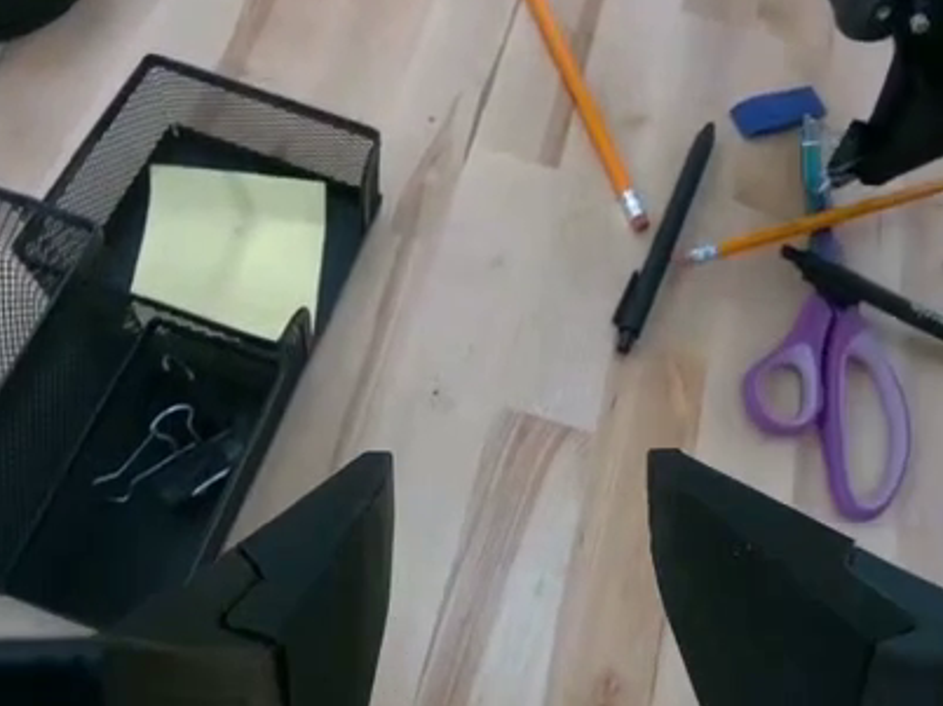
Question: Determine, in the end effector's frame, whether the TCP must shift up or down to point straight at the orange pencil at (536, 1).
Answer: up

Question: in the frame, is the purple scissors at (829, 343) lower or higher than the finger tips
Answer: higher

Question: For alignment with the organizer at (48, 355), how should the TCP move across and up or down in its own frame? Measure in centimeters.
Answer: left by 14.3; down by 3.0

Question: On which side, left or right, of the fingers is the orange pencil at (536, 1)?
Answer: right

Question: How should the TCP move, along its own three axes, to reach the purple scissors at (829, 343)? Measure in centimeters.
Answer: right by 16.0; down by 5.9; forward by 22.9

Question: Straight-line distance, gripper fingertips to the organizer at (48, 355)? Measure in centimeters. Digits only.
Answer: 19.8

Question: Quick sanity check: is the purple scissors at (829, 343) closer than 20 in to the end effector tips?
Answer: yes

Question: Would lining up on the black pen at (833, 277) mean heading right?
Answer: yes

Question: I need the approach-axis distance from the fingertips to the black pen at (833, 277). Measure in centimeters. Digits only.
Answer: 24.6

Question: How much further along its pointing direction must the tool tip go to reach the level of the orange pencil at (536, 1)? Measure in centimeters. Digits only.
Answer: 35.4

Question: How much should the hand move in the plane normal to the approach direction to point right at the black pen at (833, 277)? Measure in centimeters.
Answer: right by 16.6; down by 3.3

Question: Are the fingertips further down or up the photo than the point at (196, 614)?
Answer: up

